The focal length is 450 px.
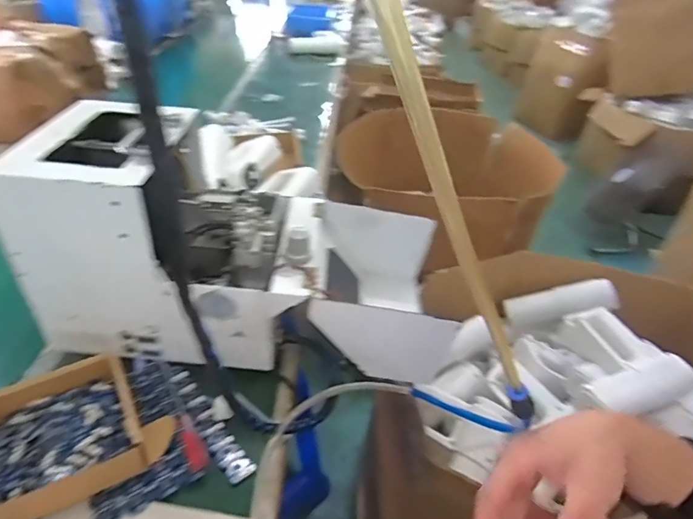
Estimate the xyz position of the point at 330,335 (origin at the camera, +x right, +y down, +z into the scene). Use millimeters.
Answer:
(-20, 94, 554)

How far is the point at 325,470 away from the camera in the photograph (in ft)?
4.10

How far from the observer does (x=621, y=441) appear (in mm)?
351

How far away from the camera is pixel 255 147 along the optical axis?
2.979 feet

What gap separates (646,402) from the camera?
0.77 meters

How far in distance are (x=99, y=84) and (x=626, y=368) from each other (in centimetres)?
146.2

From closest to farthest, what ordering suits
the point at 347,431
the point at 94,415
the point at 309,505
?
the point at 94,415 → the point at 309,505 → the point at 347,431

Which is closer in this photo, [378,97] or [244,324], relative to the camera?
[244,324]

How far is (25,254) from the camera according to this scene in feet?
1.56

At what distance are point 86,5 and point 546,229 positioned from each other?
216.2cm

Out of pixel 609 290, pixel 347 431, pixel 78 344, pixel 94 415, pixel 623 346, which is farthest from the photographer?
pixel 347 431

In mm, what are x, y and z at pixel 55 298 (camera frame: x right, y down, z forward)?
(-350, 47, 520)

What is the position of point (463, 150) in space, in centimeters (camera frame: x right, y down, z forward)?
(49.3, -46.5, 197.6)

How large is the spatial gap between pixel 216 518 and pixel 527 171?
1831mm

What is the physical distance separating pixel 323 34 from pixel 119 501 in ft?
6.05

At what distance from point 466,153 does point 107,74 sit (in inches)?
55.89

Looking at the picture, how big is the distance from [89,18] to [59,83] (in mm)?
765

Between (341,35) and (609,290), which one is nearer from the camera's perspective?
(609,290)

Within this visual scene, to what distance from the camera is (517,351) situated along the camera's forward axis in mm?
860

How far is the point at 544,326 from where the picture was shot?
102.6 cm

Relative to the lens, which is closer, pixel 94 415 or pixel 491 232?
pixel 94 415

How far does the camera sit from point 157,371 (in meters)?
0.57

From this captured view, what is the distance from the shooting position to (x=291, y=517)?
1.09 m
